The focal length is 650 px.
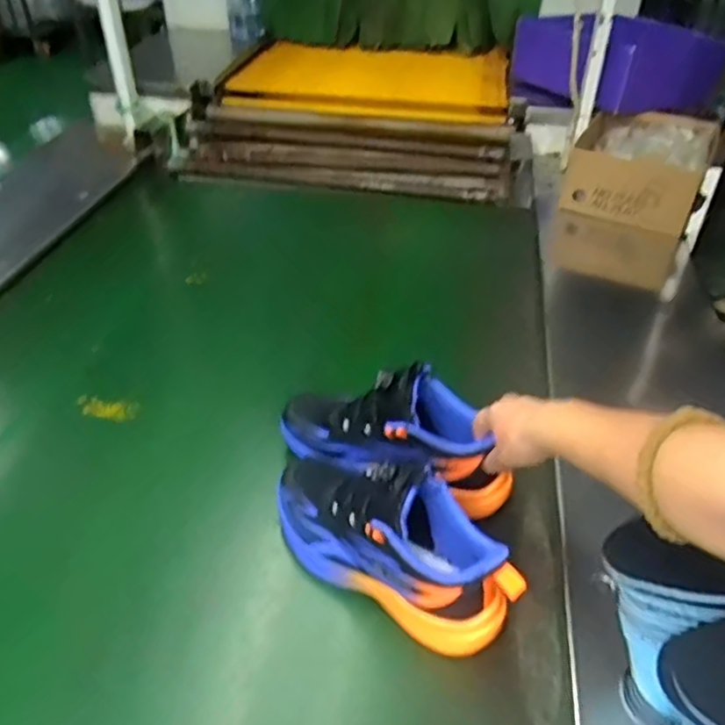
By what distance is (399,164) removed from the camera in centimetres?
142.6

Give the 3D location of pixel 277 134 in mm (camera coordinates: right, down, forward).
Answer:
(-197, -528, 1503)

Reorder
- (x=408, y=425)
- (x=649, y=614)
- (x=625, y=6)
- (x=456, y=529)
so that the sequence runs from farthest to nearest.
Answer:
(x=625, y=6) → (x=408, y=425) → (x=456, y=529) → (x=649, y=614)

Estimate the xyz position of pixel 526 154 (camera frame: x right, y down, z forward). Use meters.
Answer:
(0.343, -0.434, 1.356)

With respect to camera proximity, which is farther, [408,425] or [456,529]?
[408,425]

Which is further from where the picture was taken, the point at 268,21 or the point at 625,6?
the point at 268,21

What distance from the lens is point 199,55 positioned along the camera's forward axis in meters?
1.925

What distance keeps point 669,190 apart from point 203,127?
1017 millimetres

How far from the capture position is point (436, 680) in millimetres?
538

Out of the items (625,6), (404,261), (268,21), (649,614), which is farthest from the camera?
(268,21)

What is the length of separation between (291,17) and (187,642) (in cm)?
186.4

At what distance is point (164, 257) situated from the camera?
5.122ft

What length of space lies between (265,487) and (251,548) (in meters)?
0.064

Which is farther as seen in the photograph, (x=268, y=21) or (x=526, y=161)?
(x=268, y=21)

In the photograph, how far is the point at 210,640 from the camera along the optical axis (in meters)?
0.585

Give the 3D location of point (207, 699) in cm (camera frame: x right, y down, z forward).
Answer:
(-13.2, 28.7, 55.0)

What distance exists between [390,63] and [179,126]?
0.608 m

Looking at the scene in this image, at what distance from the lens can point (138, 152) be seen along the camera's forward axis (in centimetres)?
140.4

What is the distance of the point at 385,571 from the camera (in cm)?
53.9

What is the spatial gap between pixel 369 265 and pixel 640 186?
0.476m

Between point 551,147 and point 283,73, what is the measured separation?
0.903 m

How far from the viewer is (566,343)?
1.281 m

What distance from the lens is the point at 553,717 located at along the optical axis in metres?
0.501
